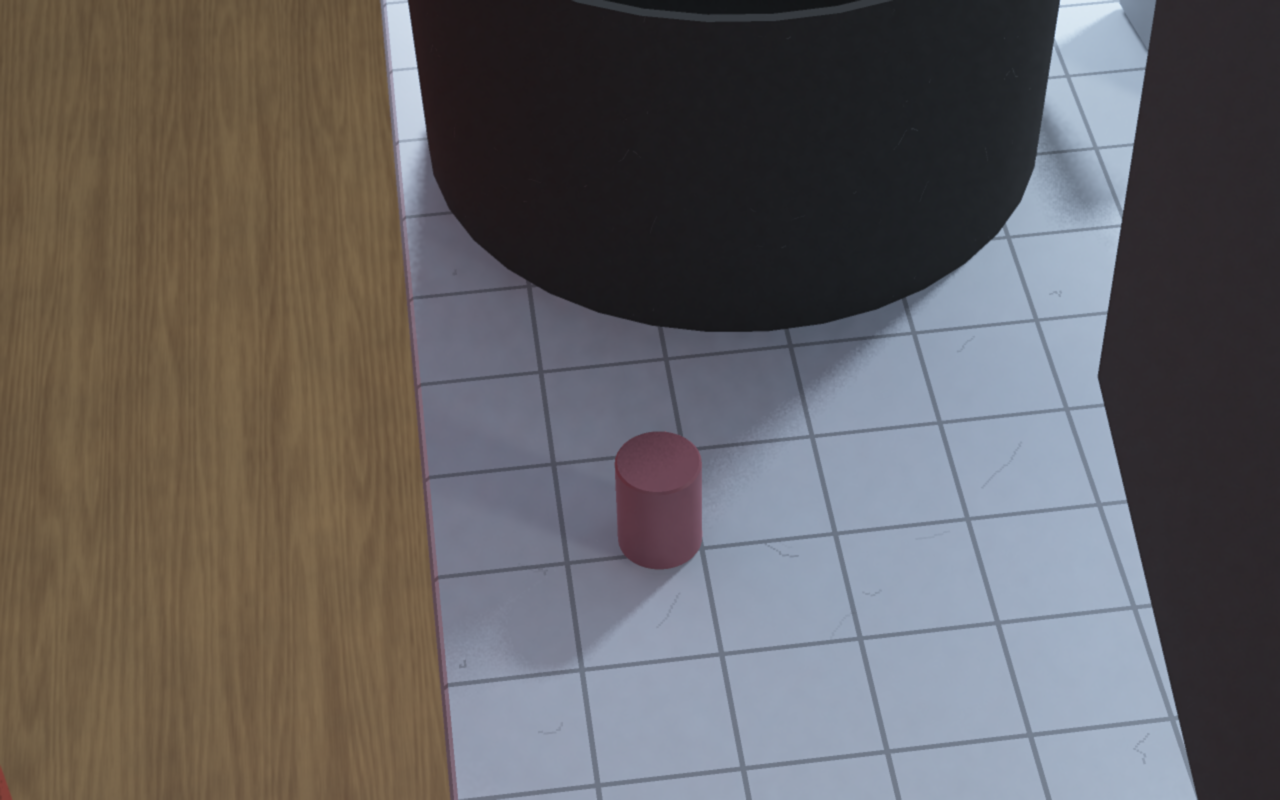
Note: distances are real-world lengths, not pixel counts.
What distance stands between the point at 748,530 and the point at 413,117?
205mm

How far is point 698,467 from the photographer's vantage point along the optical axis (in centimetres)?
65.0

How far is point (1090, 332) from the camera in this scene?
725mm

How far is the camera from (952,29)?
66.8 centimetres

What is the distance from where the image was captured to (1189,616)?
0.519 meters

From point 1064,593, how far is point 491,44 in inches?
8.44

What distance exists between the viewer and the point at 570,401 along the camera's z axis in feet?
2.331

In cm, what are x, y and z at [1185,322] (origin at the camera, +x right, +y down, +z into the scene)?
(11.2, -1.6, 51.1)

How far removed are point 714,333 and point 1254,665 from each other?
285mm

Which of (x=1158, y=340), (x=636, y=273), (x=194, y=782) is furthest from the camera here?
(x=194, y=782)

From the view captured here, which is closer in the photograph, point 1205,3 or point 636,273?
point 1205,3

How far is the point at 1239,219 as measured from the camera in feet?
1.522

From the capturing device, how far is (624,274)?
2.361ft

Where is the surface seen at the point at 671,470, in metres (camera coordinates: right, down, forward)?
(0.008, 0.018, 0.649)

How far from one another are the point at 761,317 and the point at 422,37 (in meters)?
0.128

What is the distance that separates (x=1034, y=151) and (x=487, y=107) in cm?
17.5

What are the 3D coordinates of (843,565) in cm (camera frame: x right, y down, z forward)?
(5.4, 4.4, 66.6)

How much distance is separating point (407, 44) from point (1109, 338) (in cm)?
32.0

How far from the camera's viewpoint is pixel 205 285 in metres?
1.794

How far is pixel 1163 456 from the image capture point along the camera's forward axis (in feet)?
1.761

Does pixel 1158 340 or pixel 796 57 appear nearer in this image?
pixel 1158 340

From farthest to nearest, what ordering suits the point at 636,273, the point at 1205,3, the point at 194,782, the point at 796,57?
the point at 194,782
the point at 636,273
the point at 796,57
the point at 1205,3
